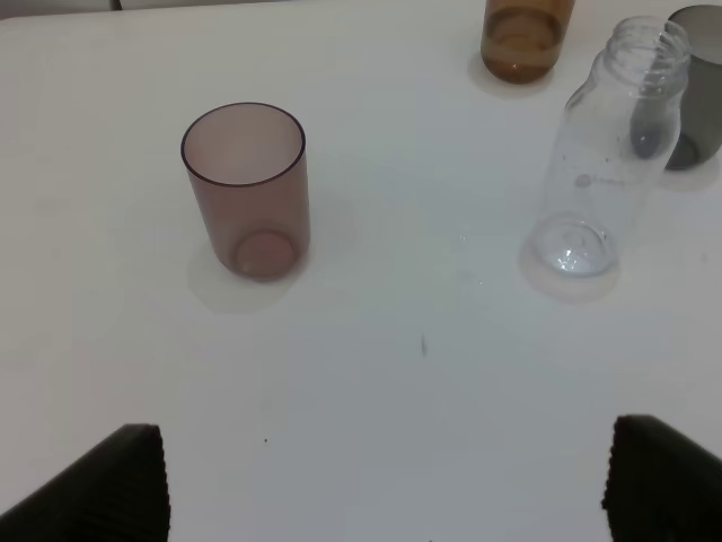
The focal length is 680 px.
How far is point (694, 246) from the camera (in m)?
0.47
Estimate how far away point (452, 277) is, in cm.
46.1
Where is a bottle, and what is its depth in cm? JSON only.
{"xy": [605, 169], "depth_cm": 41.3}
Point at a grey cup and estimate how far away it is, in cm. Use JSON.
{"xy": [697, 84], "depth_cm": 45.6}
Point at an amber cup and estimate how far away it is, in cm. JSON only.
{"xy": [524, 35], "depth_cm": 55.0}
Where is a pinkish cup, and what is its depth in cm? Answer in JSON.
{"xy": [248, 189], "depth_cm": 38.7}
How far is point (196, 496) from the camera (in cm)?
36.8
